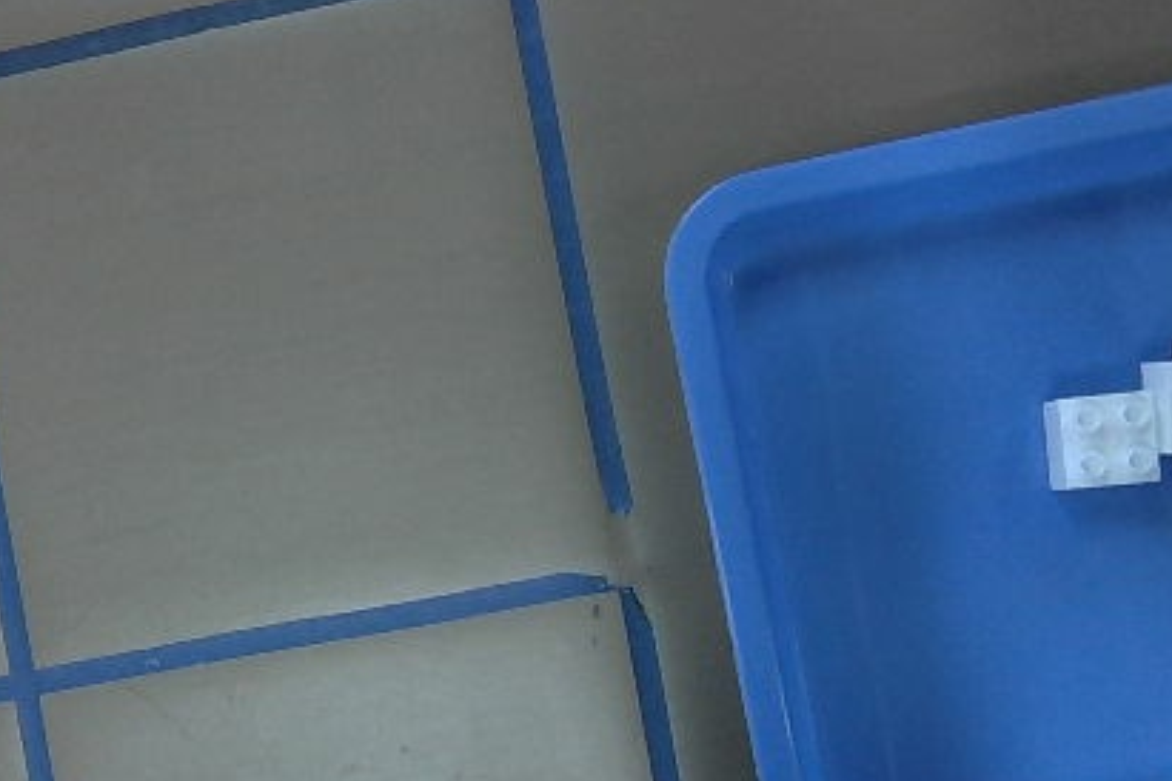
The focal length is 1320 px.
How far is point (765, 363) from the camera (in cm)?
49.4
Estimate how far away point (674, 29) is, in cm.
49.7
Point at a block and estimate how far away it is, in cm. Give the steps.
Pixel: (1102, 434)
Edges: (1049, 445), (1154, 436)
Span in pixels = √((1154 - 1049)² + (445 - 436)²) = 105 px
Real span ≈ 3.6 cm
Depth = focal length · real span / span in pixels = 1320 · 3.6 / 105 = 45.3 cm
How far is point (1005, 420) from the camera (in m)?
0.487
